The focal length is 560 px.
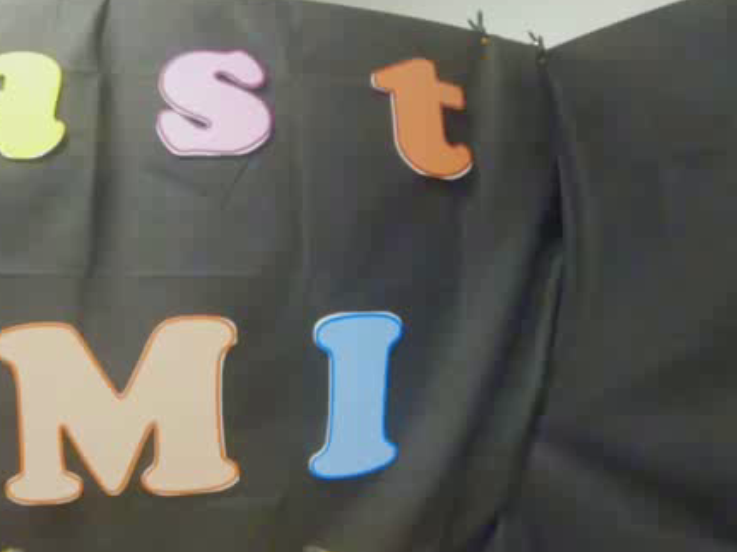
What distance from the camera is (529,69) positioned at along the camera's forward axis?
3.971 ft

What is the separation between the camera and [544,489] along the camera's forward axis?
1002 mm

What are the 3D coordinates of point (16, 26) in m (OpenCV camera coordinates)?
(-0.588, -0.563, 0.770)

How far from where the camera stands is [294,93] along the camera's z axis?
948 mm

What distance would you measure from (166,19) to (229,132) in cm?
30.9

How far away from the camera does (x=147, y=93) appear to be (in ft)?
2.735

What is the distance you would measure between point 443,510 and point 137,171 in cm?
87.3

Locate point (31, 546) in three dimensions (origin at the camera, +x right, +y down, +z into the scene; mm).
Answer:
(-481, 472, 618)

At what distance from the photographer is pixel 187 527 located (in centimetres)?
73.3

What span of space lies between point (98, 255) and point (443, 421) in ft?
2.197

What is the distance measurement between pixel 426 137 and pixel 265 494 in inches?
30.79

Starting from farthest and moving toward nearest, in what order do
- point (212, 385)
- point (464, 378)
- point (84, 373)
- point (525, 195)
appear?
point (525, 195) → point (464, 378) → point (212, 385) → point (84, 373)

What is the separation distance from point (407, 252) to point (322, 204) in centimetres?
18.1

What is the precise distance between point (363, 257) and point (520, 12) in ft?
3.797

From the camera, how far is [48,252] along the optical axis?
0.711 metres

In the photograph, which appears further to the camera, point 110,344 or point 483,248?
point 483,248

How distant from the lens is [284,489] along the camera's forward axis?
0.817 meters

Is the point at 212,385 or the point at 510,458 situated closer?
the point at 212,385

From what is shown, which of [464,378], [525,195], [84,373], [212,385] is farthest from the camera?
[525,195]

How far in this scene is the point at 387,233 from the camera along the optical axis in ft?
3.161

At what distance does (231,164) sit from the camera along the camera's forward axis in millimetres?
865

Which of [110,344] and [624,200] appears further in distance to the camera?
[624,200]

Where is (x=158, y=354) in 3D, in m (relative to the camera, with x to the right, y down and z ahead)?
(-0.306, 0.131, 0.751)
